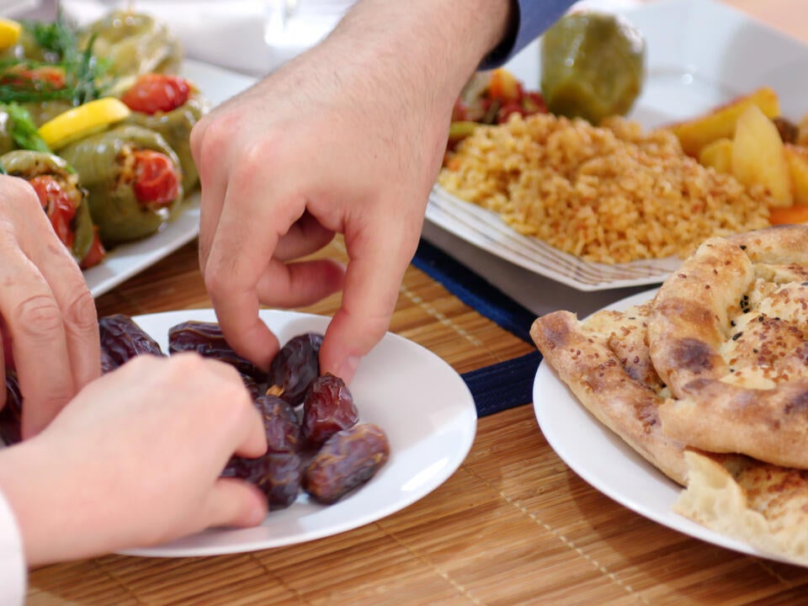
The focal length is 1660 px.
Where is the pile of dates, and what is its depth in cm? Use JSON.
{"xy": [283, 402], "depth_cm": 62.2}
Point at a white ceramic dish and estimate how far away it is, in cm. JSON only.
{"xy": [380, 396], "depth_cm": 65.4}
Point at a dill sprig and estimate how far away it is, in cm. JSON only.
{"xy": [45, 89], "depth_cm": 89.5}
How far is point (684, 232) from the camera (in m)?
0.794
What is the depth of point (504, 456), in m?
0.651
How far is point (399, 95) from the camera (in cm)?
66.3
